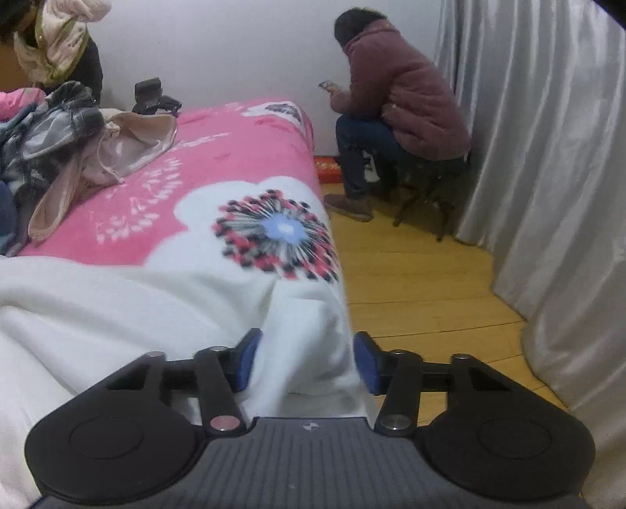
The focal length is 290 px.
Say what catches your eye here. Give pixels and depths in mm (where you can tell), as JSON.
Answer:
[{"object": "white garment", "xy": [117, 313]}, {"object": "grey curtain", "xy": [547, 176], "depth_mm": 633}, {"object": "pink bed", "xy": [235, 157], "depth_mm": 387}, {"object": "maroon jacket", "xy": [399, 106], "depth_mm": 869}]

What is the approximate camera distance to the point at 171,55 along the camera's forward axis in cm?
115.0

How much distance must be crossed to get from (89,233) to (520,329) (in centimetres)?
110.9

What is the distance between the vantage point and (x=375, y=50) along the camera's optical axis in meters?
0.776

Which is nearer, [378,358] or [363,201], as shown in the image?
[378,358]

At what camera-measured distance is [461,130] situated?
0.875 m

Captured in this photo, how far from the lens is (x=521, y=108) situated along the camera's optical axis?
27.76 inches

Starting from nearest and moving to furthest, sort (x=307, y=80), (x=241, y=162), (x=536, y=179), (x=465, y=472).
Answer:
(x=465, y=472), (x=241, y=162), (x=536, y=179), (x=307, y=80)

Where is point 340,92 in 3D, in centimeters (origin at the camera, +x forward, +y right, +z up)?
(106.5, 11.9, 74.2)

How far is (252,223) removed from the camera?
0.834 feet

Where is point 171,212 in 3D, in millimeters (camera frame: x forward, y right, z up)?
(271, -144, 59)

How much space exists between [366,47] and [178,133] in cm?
71.3

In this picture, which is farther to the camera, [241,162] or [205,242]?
[241,162]

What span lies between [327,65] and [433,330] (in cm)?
137.8

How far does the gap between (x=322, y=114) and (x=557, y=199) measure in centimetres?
126.5

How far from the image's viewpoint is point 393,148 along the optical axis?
95.4 cm

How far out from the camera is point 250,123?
57.3 cm

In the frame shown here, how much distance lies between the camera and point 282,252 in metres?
0.228
